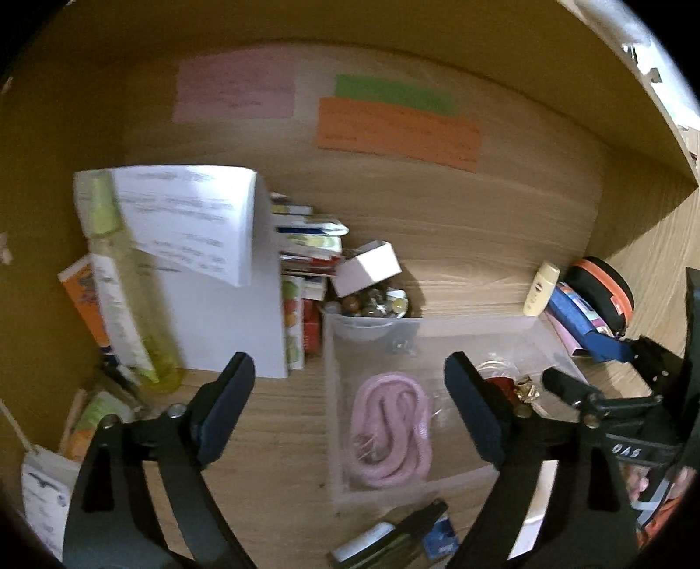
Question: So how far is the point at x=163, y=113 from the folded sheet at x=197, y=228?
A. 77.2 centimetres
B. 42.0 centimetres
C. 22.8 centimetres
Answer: C. 22.8 centimetres

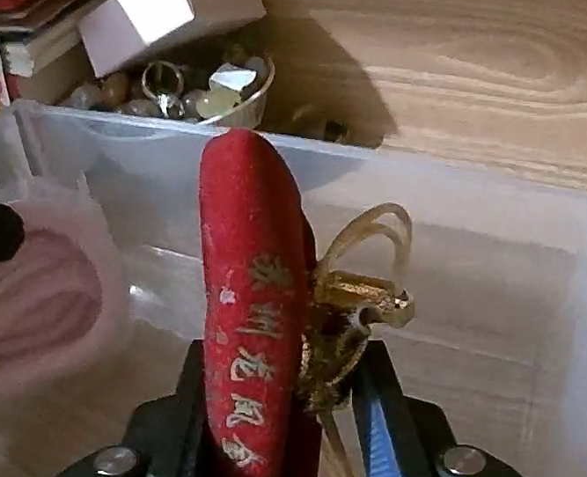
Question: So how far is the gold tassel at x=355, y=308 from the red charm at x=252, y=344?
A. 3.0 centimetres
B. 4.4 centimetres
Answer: A. 3.0 centimetres

